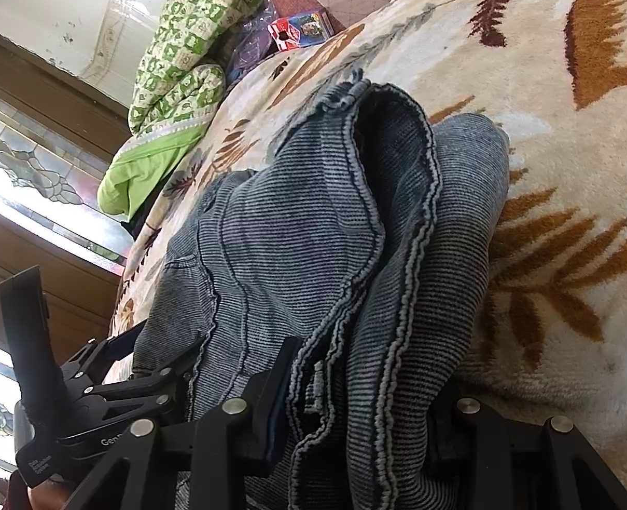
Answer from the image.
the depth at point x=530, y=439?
5.8 cm

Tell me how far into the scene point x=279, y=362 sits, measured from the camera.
10.2 cm

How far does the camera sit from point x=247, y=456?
6.6 cm

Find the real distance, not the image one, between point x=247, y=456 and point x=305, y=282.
6.9 cm

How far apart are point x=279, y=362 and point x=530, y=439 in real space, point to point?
8.1 cm

